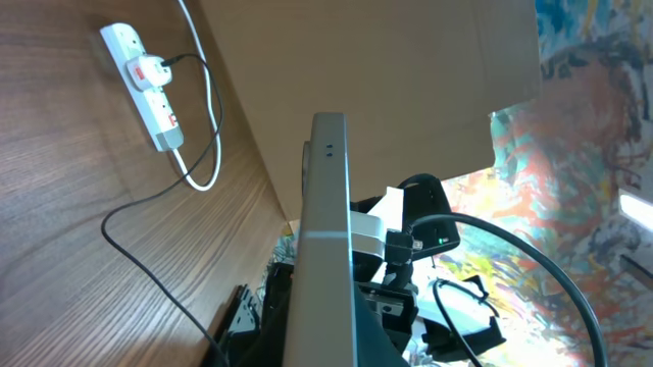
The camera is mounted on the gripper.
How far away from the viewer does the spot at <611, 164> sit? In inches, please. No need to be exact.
93 in

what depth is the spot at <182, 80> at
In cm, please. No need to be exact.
68 cm

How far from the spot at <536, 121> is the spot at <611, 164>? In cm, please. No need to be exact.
65 cm

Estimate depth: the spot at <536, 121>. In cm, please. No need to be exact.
233 cm

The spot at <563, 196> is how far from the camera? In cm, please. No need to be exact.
249 cm

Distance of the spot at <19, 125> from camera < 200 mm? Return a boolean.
False

